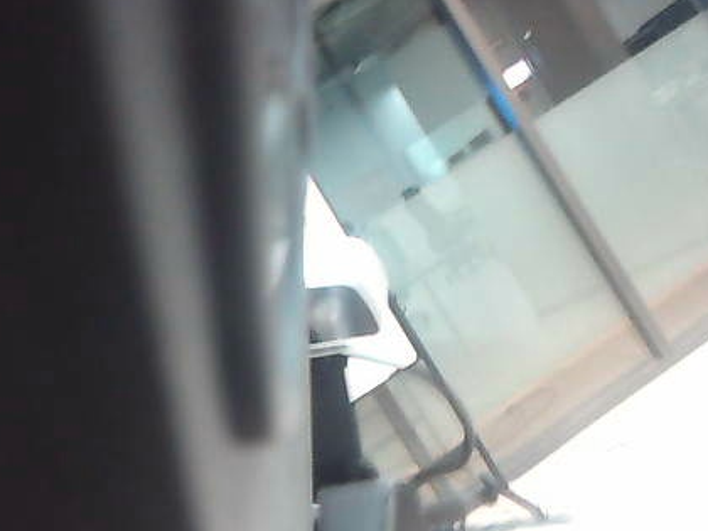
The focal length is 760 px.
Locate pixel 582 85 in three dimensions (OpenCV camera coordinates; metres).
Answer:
(0.996, -0.786, 3.412)

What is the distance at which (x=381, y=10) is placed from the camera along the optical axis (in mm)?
3444

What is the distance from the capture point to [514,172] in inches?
131.82

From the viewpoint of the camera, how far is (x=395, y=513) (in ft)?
0.707

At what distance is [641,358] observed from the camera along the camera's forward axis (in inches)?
129.68

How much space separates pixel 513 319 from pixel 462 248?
37.2cm

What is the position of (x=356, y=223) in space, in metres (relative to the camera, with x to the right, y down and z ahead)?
(0.011, -0.185, 3.377)

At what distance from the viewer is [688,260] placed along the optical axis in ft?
10.925

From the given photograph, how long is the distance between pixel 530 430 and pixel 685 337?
0.759 metres

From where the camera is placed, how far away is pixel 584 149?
3.367m

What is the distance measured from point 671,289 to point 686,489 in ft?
8.709

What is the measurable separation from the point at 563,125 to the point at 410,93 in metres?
0.679

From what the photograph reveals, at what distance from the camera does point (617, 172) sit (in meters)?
3.359

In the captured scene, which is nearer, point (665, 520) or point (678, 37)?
point (665, 520)

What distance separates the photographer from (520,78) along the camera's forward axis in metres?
3.419

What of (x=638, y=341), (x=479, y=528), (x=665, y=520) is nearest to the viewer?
(x=479, y=528)

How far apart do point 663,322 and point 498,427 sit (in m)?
0.832

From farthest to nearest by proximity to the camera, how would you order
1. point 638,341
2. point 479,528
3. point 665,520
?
point 638,341
point 665,520
point 479,528

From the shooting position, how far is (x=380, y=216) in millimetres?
3366

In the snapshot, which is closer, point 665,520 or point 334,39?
point 665,520

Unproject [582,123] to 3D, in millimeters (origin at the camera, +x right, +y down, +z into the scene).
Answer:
(988, -612, 3377)

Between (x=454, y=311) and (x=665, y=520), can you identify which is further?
(x=454, y=311)

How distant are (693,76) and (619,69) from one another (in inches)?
12.54
